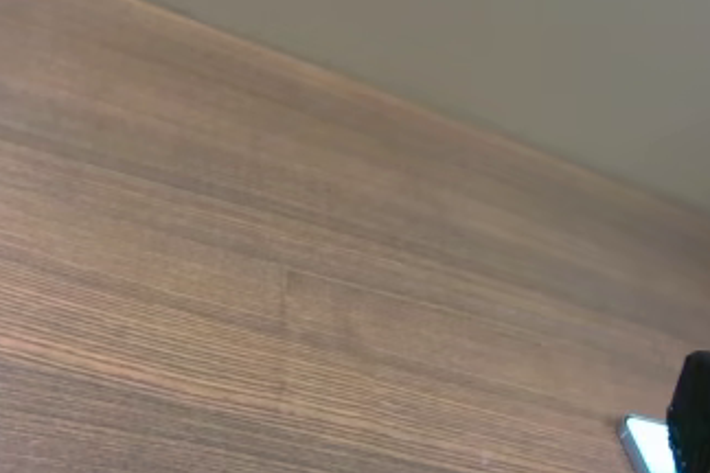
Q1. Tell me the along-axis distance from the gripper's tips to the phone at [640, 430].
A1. 21.2 cm

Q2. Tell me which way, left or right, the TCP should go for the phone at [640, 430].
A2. right

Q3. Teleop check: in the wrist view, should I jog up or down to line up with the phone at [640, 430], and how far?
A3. 24.7 cm down

